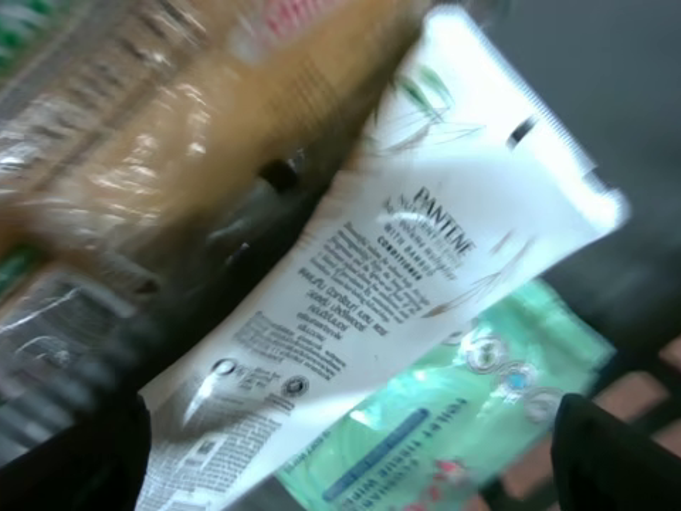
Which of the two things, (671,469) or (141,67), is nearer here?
(671,469)

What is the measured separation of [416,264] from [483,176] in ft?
0.10

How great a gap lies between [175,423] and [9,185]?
7.2 cm

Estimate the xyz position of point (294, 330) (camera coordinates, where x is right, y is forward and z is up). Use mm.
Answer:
(-12, 124, -20)

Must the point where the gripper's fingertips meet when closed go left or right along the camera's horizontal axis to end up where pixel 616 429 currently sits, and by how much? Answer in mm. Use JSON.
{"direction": "right", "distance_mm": 46}

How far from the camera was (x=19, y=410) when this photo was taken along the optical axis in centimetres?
17.3

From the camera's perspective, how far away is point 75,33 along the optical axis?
9.5cm

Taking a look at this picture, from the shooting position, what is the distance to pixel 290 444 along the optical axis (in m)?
0.14

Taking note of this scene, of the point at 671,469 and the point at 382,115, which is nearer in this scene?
the point at 671,469

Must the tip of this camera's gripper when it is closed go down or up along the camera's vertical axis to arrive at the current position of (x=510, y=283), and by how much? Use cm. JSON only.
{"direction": "up", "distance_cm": 2.6}

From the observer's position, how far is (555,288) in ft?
0.55

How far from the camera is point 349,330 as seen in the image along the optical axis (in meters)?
0.13

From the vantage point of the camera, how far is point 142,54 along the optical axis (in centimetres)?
9.8

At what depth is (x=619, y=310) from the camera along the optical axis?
6.83 inches

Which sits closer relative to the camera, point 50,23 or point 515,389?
point 50,23

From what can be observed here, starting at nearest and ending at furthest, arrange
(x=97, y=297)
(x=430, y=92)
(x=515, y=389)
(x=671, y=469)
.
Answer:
(x=671, y=469)
(x=430, y=92)
(x=97, y=297)
(x=515, y=389)

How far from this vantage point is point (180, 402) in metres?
0.12

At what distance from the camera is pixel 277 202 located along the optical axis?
14.8 cm

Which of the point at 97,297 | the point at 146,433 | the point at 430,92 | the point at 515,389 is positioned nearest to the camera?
the point at 146,433

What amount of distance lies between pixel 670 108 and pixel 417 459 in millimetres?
148

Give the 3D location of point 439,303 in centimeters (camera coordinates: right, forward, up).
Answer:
(2.8, 13.1, -1.3)

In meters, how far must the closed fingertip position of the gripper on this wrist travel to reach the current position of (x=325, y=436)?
0.07

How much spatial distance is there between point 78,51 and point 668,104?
17.5cm

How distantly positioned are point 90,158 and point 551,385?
0.16 m

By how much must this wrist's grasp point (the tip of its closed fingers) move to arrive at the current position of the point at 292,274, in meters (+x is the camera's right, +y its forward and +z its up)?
(-0.012, 0.022, 0.029)

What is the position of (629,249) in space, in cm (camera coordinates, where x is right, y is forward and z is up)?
(10.6, 16.7, 0.2)

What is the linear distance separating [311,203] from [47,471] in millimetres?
107
